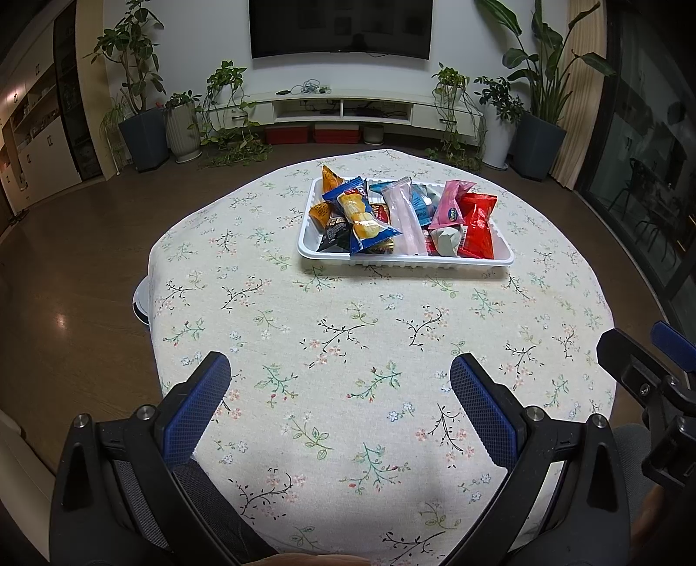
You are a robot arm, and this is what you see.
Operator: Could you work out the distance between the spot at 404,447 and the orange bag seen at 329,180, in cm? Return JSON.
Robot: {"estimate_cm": 35.9}
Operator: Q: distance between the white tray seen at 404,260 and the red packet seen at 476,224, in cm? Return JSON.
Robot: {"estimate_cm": 12.8}
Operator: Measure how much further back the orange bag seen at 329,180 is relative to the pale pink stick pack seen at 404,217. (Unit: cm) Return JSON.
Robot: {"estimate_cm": 6.6}
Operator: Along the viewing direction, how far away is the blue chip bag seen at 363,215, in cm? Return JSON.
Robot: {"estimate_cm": 29.1}
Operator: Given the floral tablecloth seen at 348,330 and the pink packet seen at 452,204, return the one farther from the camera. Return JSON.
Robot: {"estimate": "pink packet"}
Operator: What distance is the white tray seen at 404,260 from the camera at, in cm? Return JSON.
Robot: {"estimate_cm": 29.0}
